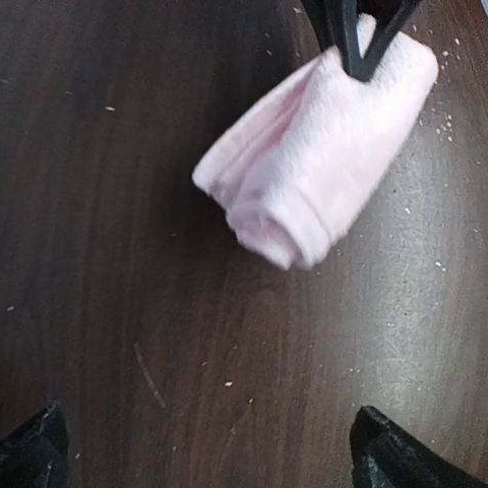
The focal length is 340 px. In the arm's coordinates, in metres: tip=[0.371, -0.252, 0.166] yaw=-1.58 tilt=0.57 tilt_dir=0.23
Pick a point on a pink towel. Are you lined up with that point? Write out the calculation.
Pink towel: pixel (293, 173)
Spot straight below the gripper: (240, 353)
Error right in the picture ≈ 0.031 m
Error up in the picture ≈ 0.098 m
Picture right, in the arm's axes = (cos(yaw), sin(yaw)) = (cos(-1.58), sin(-1.58)) = (-0.009, -1.000)
Picture up, in the arm's axes = (-sin(yaw), cos(yaw)) = (1.000, -0.009)
Move = error right × picture right + error up × picture up = 0.031 × (-0.009, -1.000) + 0.098 × (1.000, -0.009) = (0.098, -0.032) m
Target = tip + move = (0.371, -0.252) + (0.098, -0.032) = (0.469, -0.284) m
Distance to move = √(0.098² + (-0.032)²) = 0.103 m
Lined up (within 0.02 m)? 0.103 ≥ 0.02, so no
